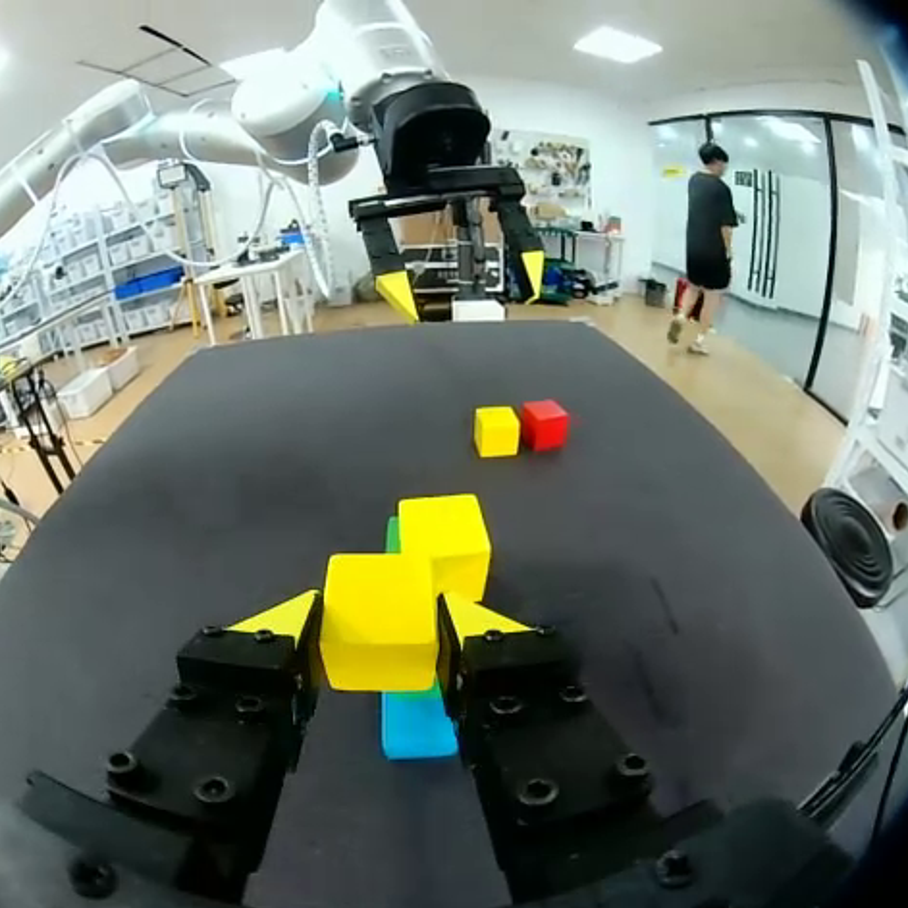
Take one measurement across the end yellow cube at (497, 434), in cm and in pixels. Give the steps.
Real size ≈ 3.9 cm
Edges: (497, 407), (497, 455)
Size in the image = 455 − 407 = 48 px
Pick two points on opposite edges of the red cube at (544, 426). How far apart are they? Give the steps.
Real size ≈ 4.0 cm
Edges: (544, 401), (544, 450)
Size in the image = 450 − 401 = 49 px
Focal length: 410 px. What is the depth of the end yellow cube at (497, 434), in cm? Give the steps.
Depth = focal length × real size / size in the image = 410 × 3.9 / 48 = 33.3 cm
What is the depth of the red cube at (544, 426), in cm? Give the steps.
Depth = focal length × real size / size in the image = 410 × 4.0 / 49 = 33.5 cm
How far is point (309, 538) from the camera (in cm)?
26.0
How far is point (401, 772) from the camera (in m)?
0.134
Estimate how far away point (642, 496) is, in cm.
26.6
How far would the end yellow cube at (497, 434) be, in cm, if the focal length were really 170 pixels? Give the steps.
Depth = focal length × real size / size in the image = 170 × 3.9 / 48 = 13.8 cm
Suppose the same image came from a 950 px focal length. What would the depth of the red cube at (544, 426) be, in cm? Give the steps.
Depth = focal length × real size / size in the image = 950 × 4.0 / 49 = 77.6 cm
